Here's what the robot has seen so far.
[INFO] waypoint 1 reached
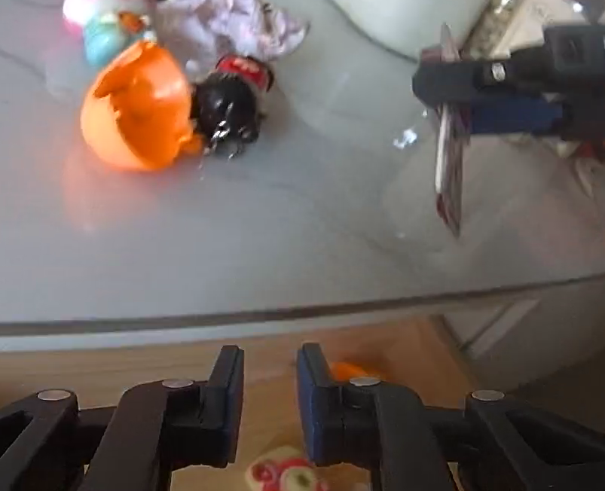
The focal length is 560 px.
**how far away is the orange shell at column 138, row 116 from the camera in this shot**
Estimated at 8.0 inches.

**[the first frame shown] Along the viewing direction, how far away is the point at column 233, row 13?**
Depth: 11.5 inches.

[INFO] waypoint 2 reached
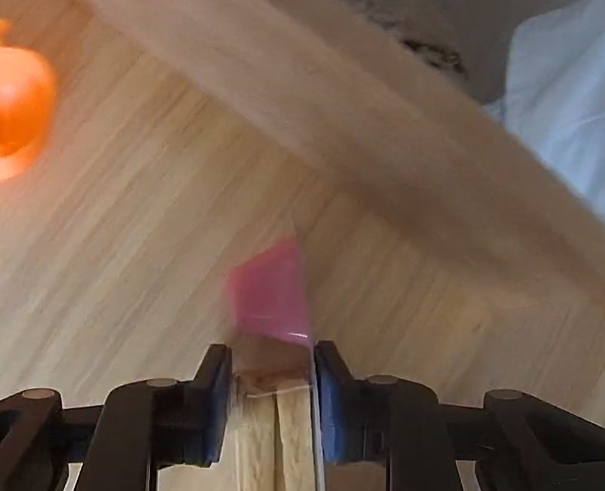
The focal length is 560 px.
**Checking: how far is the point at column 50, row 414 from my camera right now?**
It's 3.3 inches away.

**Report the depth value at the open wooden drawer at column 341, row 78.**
The open wooden drawer at column 341, row 78 sits about 5.4 inches away.

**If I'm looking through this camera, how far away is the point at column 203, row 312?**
6.7 inches, roughly.

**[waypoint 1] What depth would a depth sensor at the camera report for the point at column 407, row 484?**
That's 2.7 inches.

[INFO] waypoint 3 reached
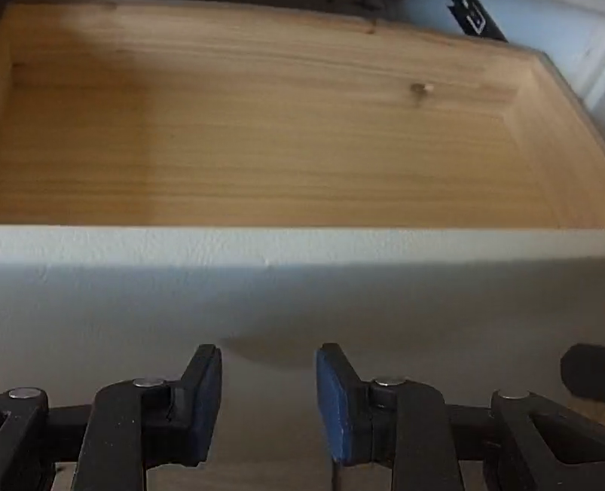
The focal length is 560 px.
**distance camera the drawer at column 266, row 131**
I'd say 14.5 inches.

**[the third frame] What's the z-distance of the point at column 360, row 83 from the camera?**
Somewhere near 15.5 inches.

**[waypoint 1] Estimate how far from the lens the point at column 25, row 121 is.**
It's roughly 7.4 inches from the lens.

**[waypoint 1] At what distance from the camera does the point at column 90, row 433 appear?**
Its depth is about 3.3 inches.

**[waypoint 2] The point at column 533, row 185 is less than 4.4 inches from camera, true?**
No.

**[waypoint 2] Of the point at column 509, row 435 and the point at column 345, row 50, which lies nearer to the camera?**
It looks like the point at column 509, row 435 is nearer.

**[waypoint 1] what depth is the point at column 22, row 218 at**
Estimated at 6.3 inches.

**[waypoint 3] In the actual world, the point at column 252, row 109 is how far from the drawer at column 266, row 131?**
They're about 0.8 inches apart.

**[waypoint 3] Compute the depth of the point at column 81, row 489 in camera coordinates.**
It's 2.6 inches away.

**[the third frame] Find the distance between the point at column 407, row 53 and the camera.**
That's 14.9 inches.

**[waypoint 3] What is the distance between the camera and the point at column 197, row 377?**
I'd estimate 4.2 inches.

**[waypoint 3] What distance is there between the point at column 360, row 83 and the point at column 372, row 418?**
About 13.1 inches, straight-line.

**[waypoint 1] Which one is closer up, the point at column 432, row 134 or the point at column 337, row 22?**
The point at column 432, row 134 is nearer.

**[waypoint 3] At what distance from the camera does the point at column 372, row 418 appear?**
3.9 inches from the camera.

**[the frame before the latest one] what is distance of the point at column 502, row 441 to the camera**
The camera is 3.2 inches from the point at column 502, row 441.

